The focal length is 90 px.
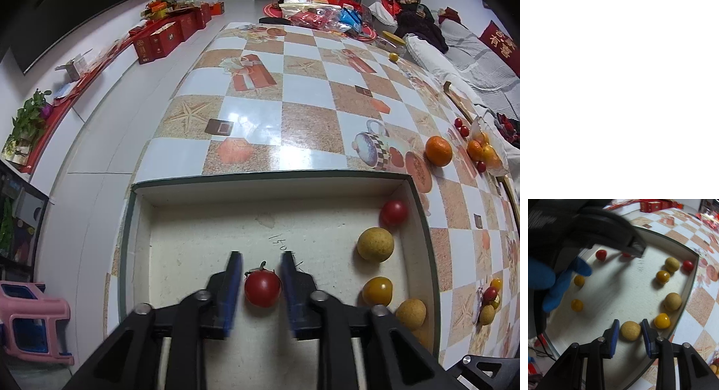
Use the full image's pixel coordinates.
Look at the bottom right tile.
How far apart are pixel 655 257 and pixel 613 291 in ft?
0.335

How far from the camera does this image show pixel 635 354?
11.2 cm

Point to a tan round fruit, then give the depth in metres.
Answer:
(630,330), 0.102 metres

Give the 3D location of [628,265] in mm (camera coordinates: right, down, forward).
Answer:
(8, -54, 160)

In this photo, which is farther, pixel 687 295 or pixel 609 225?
pixel 687 295

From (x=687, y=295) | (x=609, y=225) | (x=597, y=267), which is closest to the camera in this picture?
(x=609, y=225)

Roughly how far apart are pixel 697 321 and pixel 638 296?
0.112 meters

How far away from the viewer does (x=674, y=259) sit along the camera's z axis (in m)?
0.125

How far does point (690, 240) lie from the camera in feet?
0.561

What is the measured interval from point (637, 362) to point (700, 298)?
6.17 inches

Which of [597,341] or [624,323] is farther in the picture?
[624,323]

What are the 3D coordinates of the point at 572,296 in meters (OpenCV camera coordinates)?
(-0.101, 0.002, 0.160)

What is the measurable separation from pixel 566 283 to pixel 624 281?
95 millimetres

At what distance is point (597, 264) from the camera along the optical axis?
17.3 cm

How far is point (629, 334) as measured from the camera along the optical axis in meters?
0.101

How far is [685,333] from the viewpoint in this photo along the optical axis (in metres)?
0.109

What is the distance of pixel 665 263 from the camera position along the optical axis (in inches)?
5.33

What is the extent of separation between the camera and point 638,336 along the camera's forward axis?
0.339 feet
